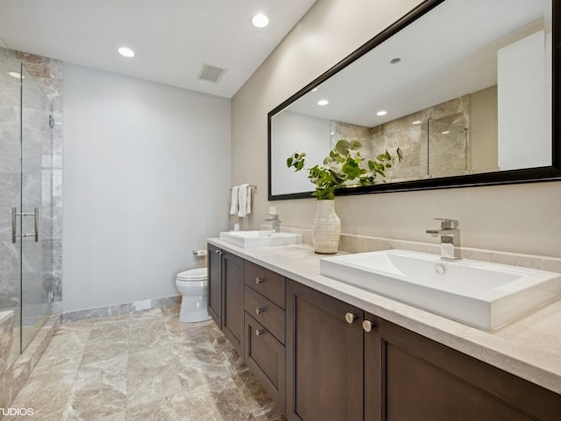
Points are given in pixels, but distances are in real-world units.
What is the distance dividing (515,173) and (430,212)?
326 millimetres

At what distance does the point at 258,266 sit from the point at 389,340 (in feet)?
2.61

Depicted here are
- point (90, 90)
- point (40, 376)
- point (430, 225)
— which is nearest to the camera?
point (430, 225)

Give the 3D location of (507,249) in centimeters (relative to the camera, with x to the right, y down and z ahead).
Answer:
(80, 14, 97)

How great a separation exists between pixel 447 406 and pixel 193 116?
10.5ft

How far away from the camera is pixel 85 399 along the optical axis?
1.47 m

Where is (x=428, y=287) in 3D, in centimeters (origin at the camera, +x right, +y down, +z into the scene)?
(37, 19, 69)

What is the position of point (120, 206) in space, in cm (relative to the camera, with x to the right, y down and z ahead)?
(-168, -5, 266)

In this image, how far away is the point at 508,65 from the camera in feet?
3.18

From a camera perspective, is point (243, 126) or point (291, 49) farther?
point (243, 126)

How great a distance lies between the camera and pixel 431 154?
47.6 inches

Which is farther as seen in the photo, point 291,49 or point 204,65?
point 204,65

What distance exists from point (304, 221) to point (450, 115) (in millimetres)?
1138

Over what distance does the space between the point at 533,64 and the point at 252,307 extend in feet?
5.00

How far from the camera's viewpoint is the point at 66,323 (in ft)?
7.83

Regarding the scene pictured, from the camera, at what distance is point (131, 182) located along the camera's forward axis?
271 centimetres

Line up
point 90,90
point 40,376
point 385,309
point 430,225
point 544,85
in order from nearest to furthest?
point 385,309 < point 544,85 < point 430,225 < point 40,376 < point 90,90

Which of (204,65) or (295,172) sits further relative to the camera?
(204,65)

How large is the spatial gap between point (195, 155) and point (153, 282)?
150 cm

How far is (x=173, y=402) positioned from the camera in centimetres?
147

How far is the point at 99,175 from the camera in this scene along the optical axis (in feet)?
8.42

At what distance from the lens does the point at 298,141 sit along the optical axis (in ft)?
6.81

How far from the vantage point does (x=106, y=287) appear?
258cm
